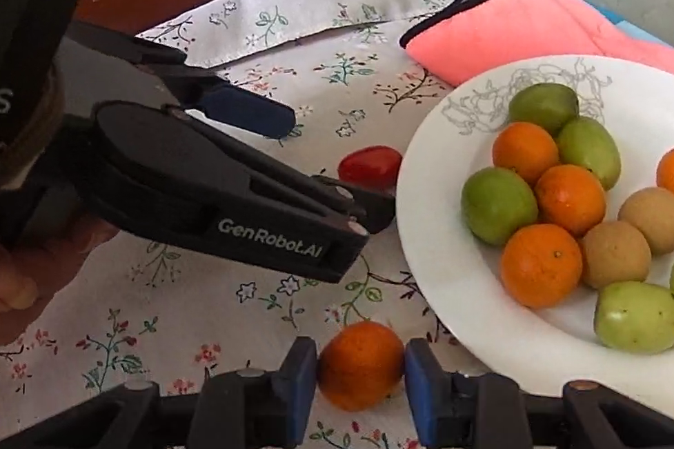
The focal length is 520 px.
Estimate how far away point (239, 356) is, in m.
0.196
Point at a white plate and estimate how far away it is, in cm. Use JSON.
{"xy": [434, 207], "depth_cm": 21.6}
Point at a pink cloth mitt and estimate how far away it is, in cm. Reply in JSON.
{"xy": [537, 35], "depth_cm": 28.2}
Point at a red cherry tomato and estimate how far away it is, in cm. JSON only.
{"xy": [370, 166], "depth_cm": 23.3}
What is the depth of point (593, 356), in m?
0.167
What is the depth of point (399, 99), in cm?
29.0
